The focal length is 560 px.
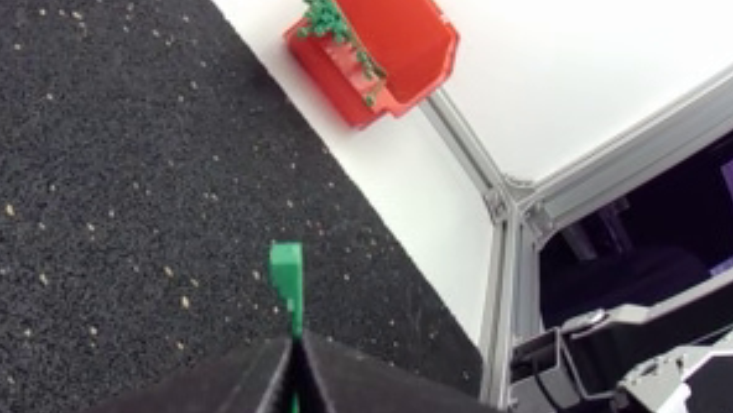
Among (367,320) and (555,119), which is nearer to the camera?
(367,320)

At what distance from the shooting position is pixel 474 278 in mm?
694

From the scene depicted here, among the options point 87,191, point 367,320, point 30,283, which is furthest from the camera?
point 367,320

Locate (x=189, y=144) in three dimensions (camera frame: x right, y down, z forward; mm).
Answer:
(-119, -42, 365)

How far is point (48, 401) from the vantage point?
0.676 feet

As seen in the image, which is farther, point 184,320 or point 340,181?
point 340,181

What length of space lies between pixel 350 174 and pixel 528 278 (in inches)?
13.86

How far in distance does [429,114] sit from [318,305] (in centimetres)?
51.5

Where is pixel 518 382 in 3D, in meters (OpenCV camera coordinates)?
(0.156, 0.175, 0.534)

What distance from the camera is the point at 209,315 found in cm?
30.9

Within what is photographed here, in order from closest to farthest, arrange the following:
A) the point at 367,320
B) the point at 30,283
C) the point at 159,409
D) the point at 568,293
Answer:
the point at 159,409
the point at 30,283
the point at 367,320
the point at 568,293

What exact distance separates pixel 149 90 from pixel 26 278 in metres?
0.17

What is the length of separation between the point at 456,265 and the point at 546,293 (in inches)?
23.03

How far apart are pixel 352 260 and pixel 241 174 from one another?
122mm

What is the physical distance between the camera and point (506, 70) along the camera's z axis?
82.9 centimetres

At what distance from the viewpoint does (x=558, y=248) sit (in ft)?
4.34

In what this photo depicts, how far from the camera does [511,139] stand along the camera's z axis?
878mm

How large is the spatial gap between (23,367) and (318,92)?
0.44 m

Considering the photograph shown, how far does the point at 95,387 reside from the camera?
22.9 cm

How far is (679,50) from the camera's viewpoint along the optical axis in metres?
0.74

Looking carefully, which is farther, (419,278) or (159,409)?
(419,278)

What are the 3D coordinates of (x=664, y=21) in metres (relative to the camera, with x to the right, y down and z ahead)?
(0.457, -0.272, 0.729)

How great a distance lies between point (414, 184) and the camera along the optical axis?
67.9cm
